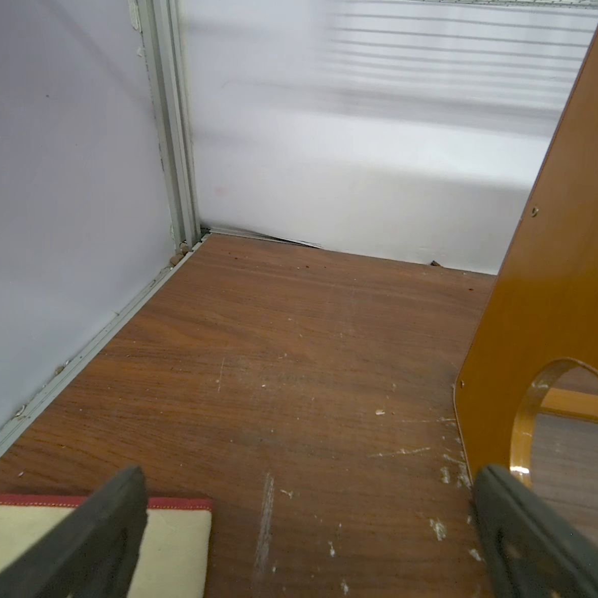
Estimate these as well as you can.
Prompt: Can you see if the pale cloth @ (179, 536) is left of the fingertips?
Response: yes

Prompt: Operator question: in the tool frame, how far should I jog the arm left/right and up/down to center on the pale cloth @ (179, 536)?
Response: 69 millimetres left, 109 millimetres down

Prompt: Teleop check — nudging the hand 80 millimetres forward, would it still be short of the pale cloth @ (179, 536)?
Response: no

